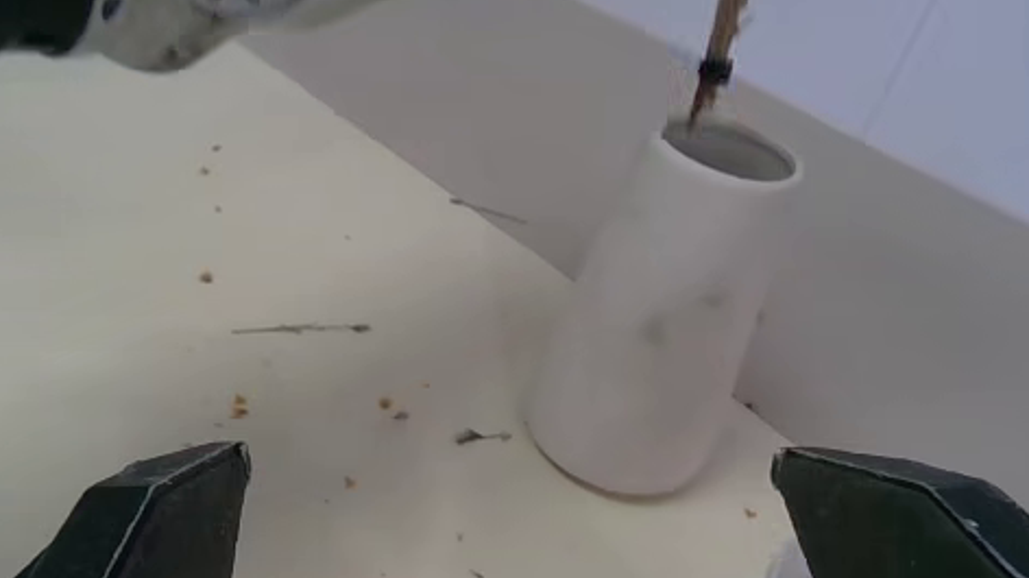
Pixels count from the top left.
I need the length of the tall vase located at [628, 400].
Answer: ~5.7 in
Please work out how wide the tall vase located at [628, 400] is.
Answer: ~2.6 in
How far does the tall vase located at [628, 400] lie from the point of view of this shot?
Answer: ~12.6 in
